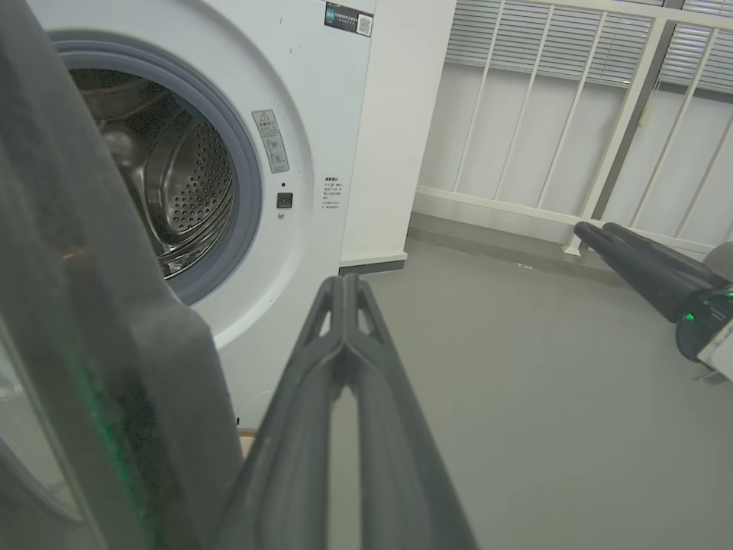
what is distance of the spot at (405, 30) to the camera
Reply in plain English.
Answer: Measured from the camera, the spot at (405, 30) is 43.7in away.
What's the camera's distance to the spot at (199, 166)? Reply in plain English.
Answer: In camera coordinates, the spot at (199, 166) has a depth of 31.0in.
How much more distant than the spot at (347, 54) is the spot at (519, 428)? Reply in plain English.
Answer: From the viewpoint, the spot at (519, 428) is farther than the spot at (347, 54) by approximately 16.3in.
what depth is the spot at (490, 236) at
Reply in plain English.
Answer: From the lens, the spot at (490, 236) is about 77.3in away.
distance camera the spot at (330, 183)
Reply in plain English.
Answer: The estimated depth of the spot at (330, 183) from the camera is 20.8in.
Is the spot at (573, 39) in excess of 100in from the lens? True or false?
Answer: False.
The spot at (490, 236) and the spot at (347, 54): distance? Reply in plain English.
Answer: A straight line from the spot at (490, 236) to the spot at (347, 54) would be 64.7in long.
